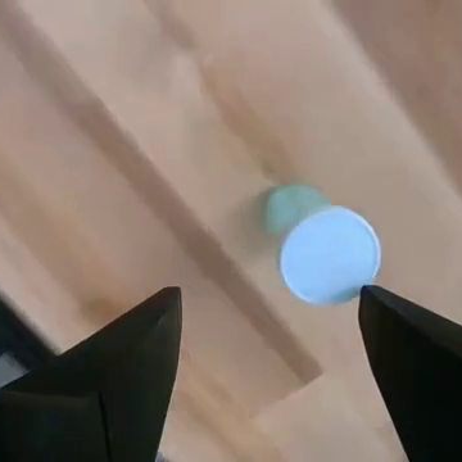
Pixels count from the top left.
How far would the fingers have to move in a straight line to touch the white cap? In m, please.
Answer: 0.019 m
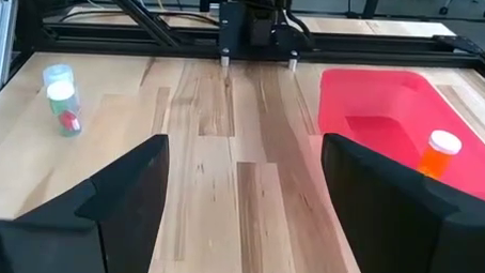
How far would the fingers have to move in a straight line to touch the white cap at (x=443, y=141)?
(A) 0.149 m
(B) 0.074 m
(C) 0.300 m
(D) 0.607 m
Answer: C
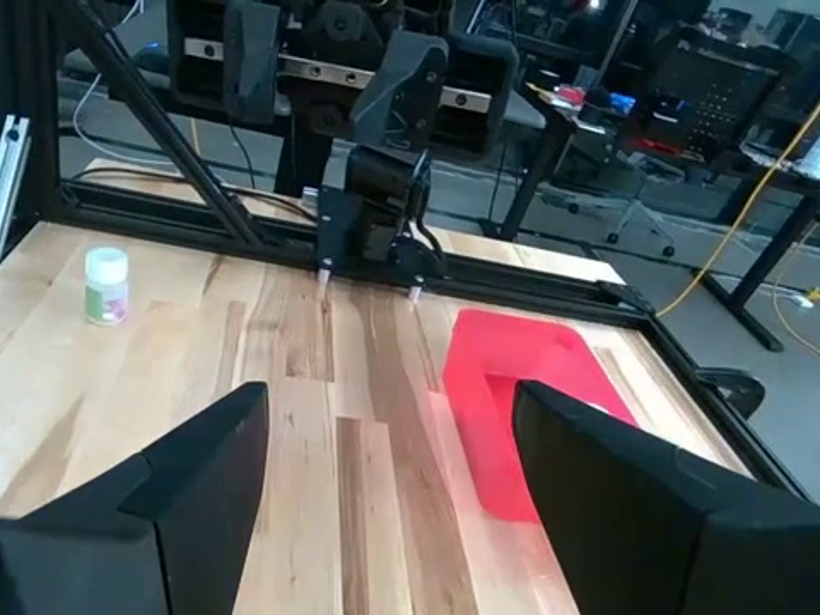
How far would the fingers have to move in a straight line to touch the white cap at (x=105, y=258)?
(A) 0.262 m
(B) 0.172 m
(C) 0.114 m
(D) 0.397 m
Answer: D
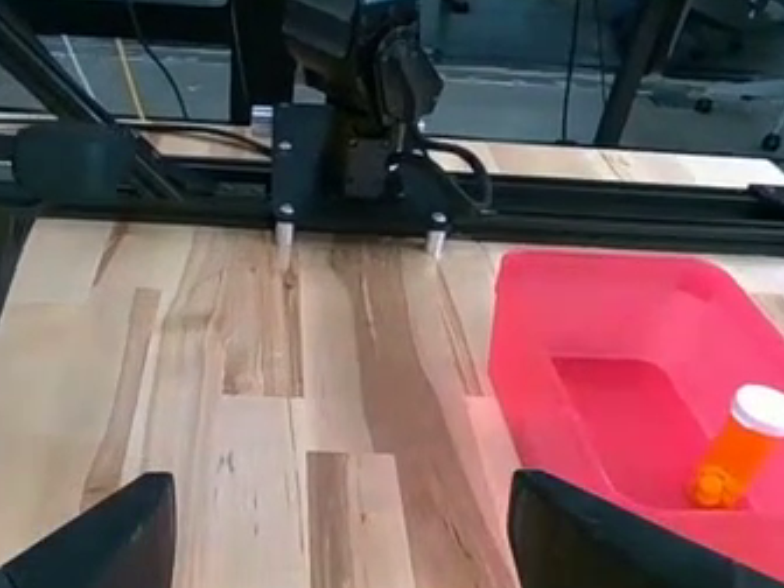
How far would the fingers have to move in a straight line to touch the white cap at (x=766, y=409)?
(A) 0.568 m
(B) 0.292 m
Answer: B
